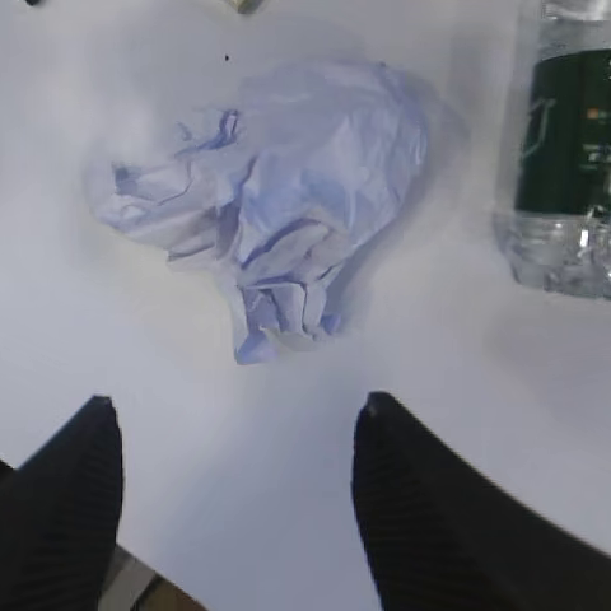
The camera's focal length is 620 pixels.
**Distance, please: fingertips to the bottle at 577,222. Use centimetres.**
15.1 centimeters.

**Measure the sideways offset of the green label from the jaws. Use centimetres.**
11.7 centimeters right.

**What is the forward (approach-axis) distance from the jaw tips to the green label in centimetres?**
10.4 centimeters.

